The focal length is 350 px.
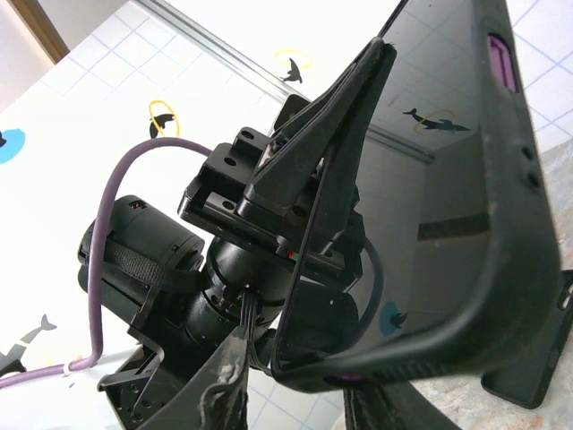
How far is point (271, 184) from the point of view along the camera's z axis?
0.475 ft

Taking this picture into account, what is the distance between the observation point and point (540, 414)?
31.2 centimetres

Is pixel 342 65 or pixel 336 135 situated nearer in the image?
pixel 336 135

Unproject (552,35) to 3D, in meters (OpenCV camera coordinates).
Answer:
(0.345, -0.236, 0.456)

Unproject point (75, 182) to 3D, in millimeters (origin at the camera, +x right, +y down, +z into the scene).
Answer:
(-462, -72, 749)

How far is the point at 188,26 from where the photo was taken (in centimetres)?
85.3

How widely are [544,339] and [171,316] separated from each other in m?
0.359

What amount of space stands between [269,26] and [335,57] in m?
0.161

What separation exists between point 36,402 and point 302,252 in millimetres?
644

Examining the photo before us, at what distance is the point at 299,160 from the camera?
143 mm

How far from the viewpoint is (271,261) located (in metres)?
0.163

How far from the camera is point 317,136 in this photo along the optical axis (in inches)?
5.52

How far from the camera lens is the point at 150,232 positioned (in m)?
0.211

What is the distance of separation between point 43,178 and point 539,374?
0.896 m

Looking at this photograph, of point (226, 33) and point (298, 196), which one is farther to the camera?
point (226, 33)

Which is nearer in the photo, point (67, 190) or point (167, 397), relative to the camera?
point (167, 397)

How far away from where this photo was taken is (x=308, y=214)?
15.7 cm

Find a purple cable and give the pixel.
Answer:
(96, 269)
